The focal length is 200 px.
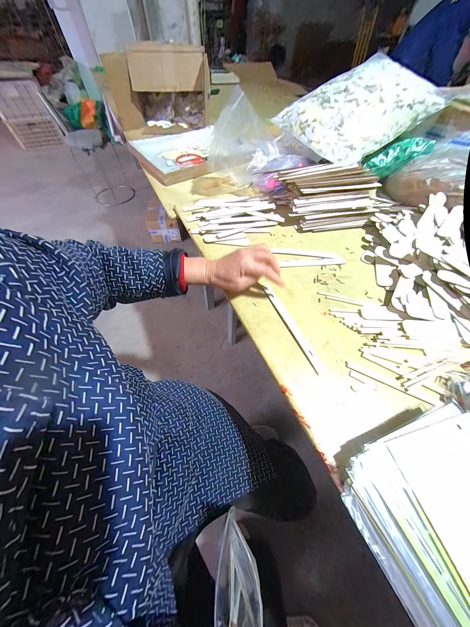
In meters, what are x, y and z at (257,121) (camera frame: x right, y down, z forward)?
(0.053, -0.446, 0.460)

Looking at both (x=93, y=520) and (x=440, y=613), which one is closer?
(x=93, y=520)

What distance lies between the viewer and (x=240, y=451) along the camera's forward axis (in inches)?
15.98

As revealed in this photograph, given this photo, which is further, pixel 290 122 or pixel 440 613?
pixel 290 122

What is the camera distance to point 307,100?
0.51 metres

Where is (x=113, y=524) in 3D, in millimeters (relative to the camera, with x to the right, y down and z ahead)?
(-94, 163, 153)

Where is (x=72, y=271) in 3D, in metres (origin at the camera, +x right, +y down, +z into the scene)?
(-0.195, -0.051, 0.238)

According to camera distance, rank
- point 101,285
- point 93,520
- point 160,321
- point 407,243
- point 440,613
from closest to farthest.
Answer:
point 93,520 < point 440,613 < point 101,285 < point 407,243 < point 160,321

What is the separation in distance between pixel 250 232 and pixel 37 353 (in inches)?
18.26

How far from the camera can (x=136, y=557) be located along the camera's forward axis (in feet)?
0.53

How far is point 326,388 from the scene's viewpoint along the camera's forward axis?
30.7 cm

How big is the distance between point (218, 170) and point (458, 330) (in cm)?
77.6

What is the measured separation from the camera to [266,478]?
40.3cm

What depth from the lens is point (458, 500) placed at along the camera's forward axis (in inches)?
8.25

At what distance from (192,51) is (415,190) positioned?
0.94m

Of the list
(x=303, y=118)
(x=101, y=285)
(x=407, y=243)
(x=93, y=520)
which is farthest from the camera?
(x=303, y=118)

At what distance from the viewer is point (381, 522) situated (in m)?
0.21

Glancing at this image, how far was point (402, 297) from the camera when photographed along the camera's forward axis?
0.38 metres

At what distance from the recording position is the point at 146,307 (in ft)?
4.01

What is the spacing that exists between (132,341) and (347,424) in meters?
1.09

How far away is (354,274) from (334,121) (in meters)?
0.39

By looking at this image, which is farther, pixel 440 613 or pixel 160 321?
pixel 160 321

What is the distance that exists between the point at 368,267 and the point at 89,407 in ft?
1.80
